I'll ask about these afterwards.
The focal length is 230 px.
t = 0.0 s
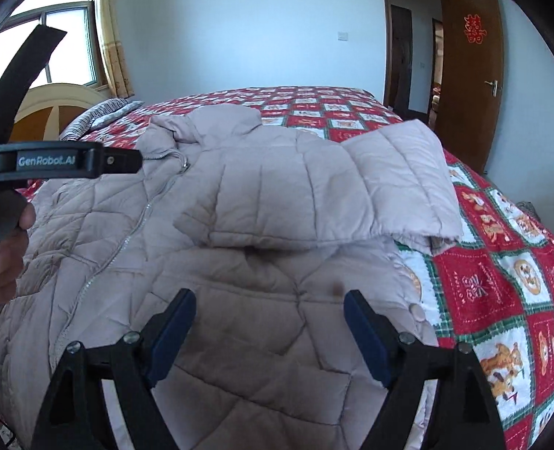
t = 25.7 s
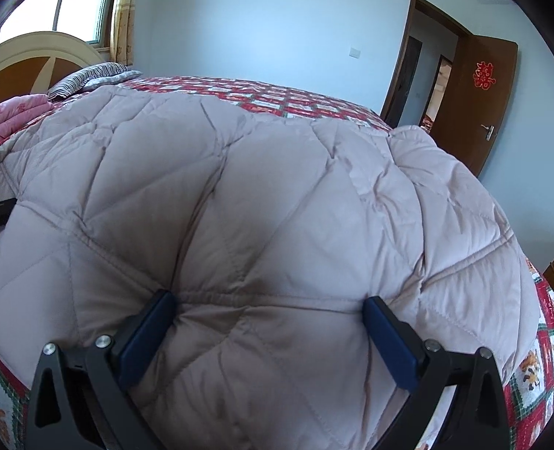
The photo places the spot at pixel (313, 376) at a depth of 2.9 inches.
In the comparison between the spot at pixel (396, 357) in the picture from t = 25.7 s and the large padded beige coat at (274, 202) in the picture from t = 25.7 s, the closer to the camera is the spot at pixel (396, 357) in the picture from t = 25.7 s.
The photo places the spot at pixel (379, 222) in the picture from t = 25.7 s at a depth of 4.9 inches.
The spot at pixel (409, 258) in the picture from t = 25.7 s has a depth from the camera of 4.5 inches.
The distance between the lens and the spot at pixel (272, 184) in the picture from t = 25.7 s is 4.8 inches.
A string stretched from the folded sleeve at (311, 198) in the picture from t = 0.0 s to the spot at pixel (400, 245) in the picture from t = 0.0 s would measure 4.0 inches.
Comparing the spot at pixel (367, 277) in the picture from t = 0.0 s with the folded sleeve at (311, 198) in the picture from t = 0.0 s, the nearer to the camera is the spot at pixel (367, 277) in the picture from t = 0.0 s.
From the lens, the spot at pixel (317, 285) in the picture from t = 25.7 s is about 3.8 inches away.
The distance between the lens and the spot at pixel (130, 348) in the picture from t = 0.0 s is 2.3 inches.
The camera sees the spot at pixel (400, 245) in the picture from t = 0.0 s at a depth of 7.6 inches.
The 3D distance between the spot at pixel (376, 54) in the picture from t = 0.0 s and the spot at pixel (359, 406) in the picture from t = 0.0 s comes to 95.3 inches.
